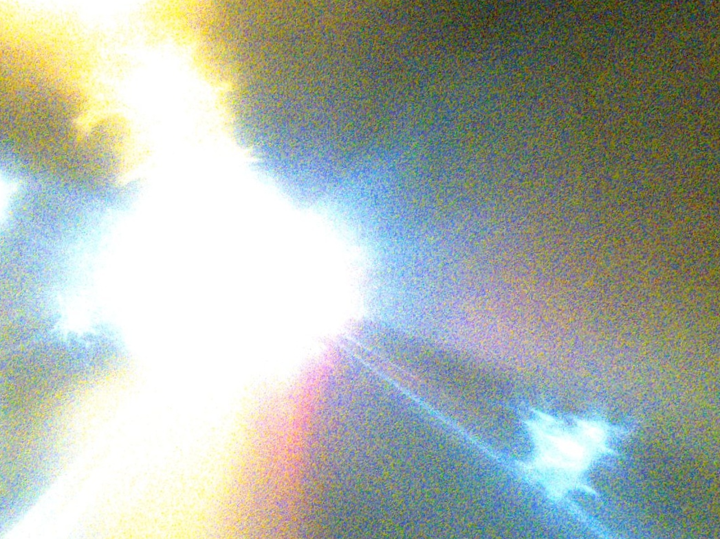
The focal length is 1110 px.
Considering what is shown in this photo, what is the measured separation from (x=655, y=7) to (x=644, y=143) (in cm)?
153

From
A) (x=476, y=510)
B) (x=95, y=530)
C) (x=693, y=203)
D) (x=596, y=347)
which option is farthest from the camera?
(x=596, y=347)

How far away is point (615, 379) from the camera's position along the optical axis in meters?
12.0

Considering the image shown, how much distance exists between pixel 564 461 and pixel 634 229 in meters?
3.52

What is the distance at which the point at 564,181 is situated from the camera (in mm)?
14226

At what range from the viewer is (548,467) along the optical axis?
9.01 metres

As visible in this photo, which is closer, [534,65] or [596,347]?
[596,347]

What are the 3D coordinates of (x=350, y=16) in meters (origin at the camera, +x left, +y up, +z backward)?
(0.14, 3.56, -16.41)

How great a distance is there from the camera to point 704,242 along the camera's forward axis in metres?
10.00

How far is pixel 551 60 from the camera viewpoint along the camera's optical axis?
13623 mm

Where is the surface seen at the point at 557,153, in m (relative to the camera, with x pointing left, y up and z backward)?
(-2.47, 1.40, -14.21)

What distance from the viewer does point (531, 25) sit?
553 inches

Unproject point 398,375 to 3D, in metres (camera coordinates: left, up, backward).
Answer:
(-0.56, -1.50, -16.49)

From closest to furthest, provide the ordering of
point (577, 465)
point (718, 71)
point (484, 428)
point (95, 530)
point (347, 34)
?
point (95, 530) → point (577, 465) → point (718, 71) → point (484, 428) → point (347, 34)

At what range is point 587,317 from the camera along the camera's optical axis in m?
12.8

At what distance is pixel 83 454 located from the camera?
29.5 feet

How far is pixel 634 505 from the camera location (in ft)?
24.3

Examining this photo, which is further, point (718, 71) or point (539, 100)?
point (539, 100)

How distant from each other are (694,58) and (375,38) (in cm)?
880

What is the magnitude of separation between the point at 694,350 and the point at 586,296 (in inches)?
123

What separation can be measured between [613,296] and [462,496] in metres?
5.18

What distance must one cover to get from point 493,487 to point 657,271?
396 cm

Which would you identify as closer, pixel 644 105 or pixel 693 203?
pixel 693 203
